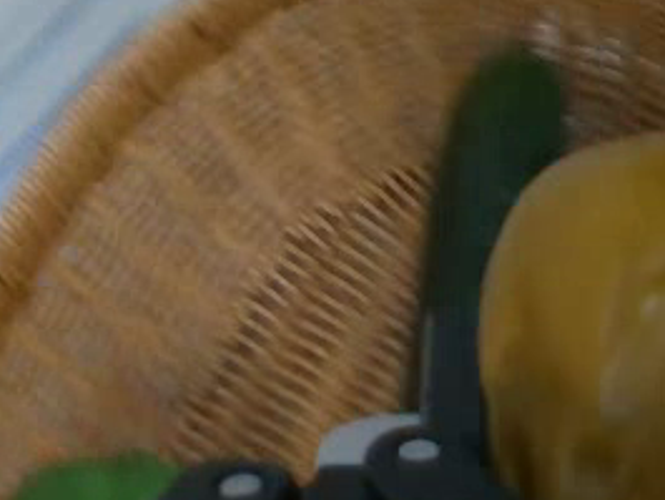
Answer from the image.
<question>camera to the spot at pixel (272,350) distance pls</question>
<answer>509 millimetres.</answer>
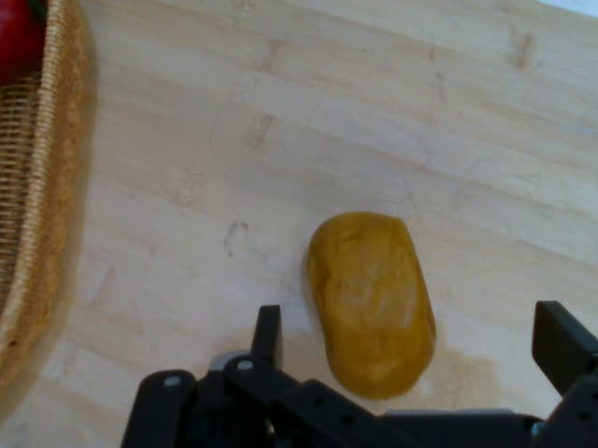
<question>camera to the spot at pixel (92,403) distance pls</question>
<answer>328 millimetres.</answer>
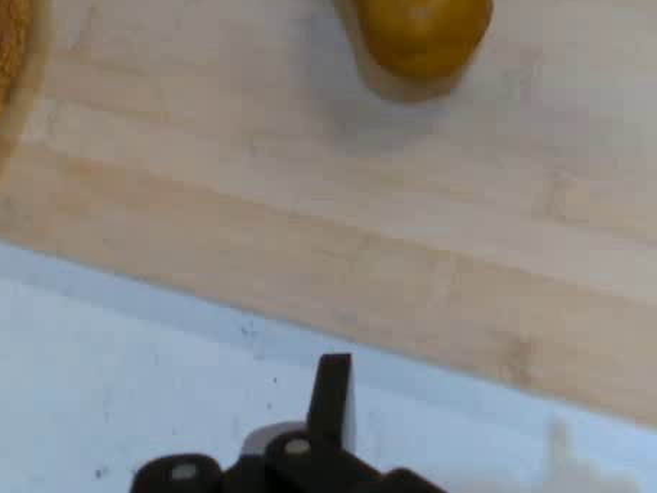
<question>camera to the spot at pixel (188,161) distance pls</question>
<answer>408 millimetres.</answer>
